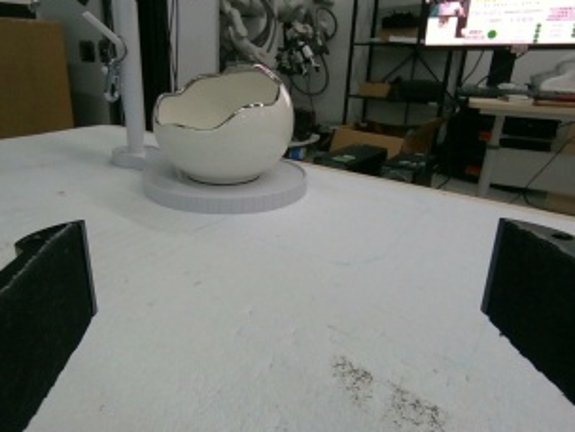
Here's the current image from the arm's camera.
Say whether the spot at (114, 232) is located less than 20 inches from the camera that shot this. yes
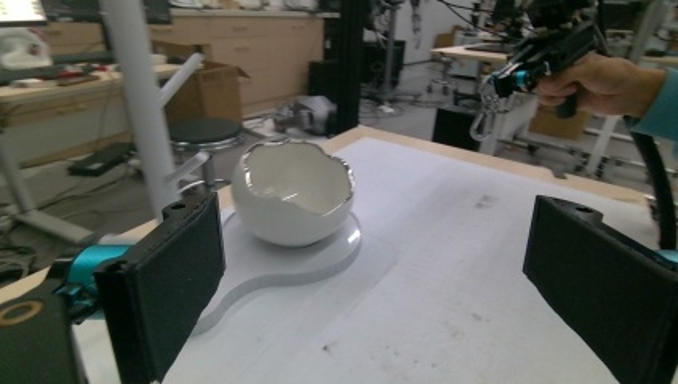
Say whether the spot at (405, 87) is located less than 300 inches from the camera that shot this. yes
